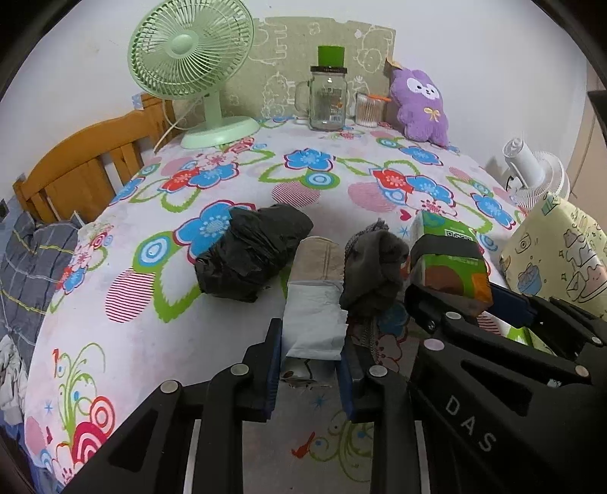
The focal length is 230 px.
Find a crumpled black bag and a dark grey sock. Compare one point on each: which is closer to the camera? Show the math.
Crumpled black bag: at (247, 251), depth ≈ 14.9 cm
Dark grey sock: at (373, 273), depth ≈ 11.8 cm
Depths: 11.8 < 14.9
Answer: dark grey sock
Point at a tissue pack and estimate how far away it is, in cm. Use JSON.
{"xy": [451, 266], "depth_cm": 12.0}
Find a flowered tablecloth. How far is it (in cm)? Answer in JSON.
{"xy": [189, 322], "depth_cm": 14.6}
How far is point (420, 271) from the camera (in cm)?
12.7
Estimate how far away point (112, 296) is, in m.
0.154
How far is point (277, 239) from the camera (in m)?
0.161
